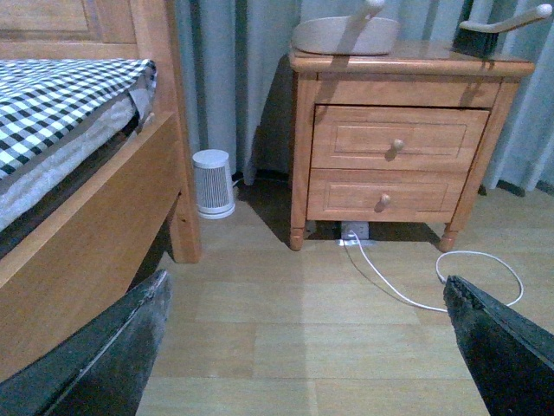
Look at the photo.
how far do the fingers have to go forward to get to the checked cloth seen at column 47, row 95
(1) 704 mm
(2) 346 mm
2
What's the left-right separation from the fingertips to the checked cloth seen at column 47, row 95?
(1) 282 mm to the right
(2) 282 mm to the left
2
